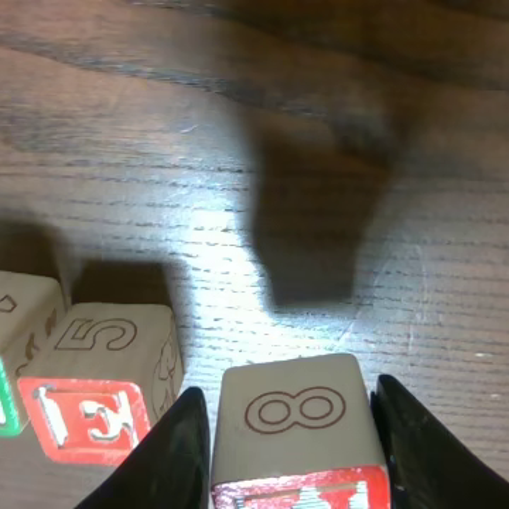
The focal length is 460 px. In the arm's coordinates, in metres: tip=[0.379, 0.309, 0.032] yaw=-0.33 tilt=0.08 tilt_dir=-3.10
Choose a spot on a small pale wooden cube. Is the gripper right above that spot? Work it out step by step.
Small pale wooden cube: pixel (102, 382)
Going straight down, the gripper lands at: (277, 420)
Offset right in the image ~ -0.043 m
Offset up in the image ~ -0.002 m
Image right, in the arm's axes = (cos(yaw), sin(yaw)) = (cos(-0.33), sin(-0.33)) = (0.946, -0.324)
Image up, in the arm's axes = (-sin(yaw), cos(yaw)) = (0.324, 0.946)
Move = offset right * image right + offset up * image up = -0.043 * (0.946, -0.324) + (-0.002) * (0.324, 0.946) = (-0.041, 0.012) m
New position = tip + move = (0.379, 0.309) + (-0.041, 0.012) = (0.338, 0.321) m
Length of the move = sqrt((-0.041)**2 + 0.012**2) = 0.043 m
Lined up (within 0.02 m)? 0.043 >= 0.02, so no
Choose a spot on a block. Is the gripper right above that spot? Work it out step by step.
Block: pixel (297, 444)
Going straight down, the gripper lands at: (277, 420)
Offset right in the image ~ 0.004 m
Offset up in the image ~ 0.007 m, ignoring height (the point only appears below the landing spot because of the viewpoint)
Image right, in the arm's axes = (cos(yaw), sin(yaw)) = (cos(-0.33), sin(-0.33)) = (0.946, -0.324)
Image up, in the arm's axes = (-sin(yaw), cos(yaw)) = (0.324, 0.946)
Move = offset right * image right + offset up * image up = 0.004 * (0.946, -0.324) + 0.007 * (0.324, 0.946) = (0.006, 0.005) m
New position = tip + move = (0.379, 0.309) + (0.006, 0.005) = (0.385, 0.314) m
Length of the move = sqrt(0.006**2 + 0.005**2) = 0.008 m
Lined up (within 0.02 m)? 0.008 < 0.02, so yes
